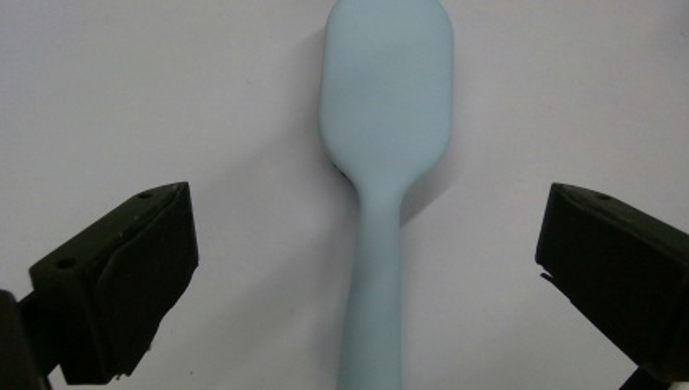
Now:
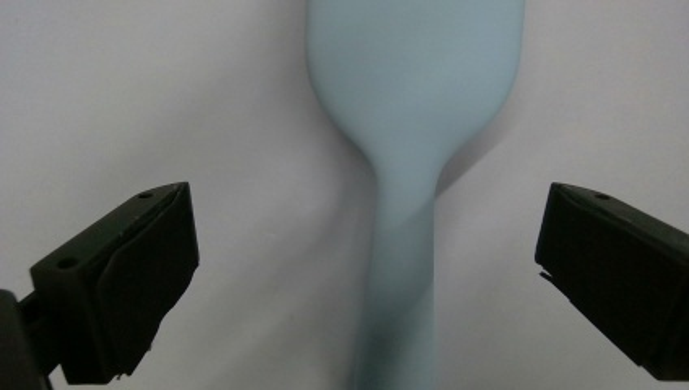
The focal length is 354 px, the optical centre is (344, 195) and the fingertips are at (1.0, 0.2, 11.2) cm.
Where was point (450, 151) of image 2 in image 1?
[411, 179]
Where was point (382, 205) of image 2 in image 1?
[364, 221]
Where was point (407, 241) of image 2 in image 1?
[383, 251]
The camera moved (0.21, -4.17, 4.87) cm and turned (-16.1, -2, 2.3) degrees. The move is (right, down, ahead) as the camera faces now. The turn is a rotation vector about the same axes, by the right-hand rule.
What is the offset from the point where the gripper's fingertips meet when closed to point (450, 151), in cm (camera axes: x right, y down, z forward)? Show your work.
Same point in image 1: (411, 179)
Lens distortion: small
Without the rotation = (411, 179) rotated by (16.1, 2, -2.3) degrees = (425, 72)
Shift in y = 72 - 151 = -79 px
Pixels from centre = 72 - 195 = -123 px
Depth = (focal length * move down - pixels from centre * move ahead) / shift = (354 * (-4.17) - (-123) * 4.87) / (-79) = (-1476.18 - (-599.01)) / (-79) = -877.17 / (-79) = 11.1 cm
Right of the camera = (x - centre x) * depth / focal length = (450 - 344) * 11.1 / 354 = 3.3 cm
Down from the camera = (y - centre y) * depth / focal length = (151 - 195) * 11.1 / 354 = -1.4 cm
Offset = (right, down, depth) - fingertips = (3.3, -1.4, 11.1) - (1.0, 0.2, 11.2) = (2.3, -1.6, -0.1) cm
Is that point where the fingertips would close? maybe
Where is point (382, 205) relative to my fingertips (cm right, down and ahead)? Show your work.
Same point in image 1: (364, 221)
Lens distortion: small
Without the rotation = (364, 221) rotated by (16.1, 2, -2.3) degrees = (376, 119)
Shift in y = 119 - 205 = -86 px
Pixels from centre = 119 - 195 = -76 px
Depth = (focal length * move down - pixels from centre * move ahead) / shift = (354 * (-4.17) - (-76) * 4.87) / (-86) = (-1476.18 - (-370.12)) / (-86) = -1106.06 / (-86) = 12.9 cm
Right of the camera = (x - centre x) * depth / focal length = (382 - 344) * 12.9 / 354 = 1.4 cm
Down from the camera = (y - centre y) * depth / focal length = (205 - 195) * 12.9 / 354 = 0.4 cm
Offset = (right, down, depth) - fingertips = (1.4, 0.4, 12.9) - (1.0, 0.2, 11.2) = (0.4, 0.2, 1.7) cm
Is that point where the fingertips would close? no
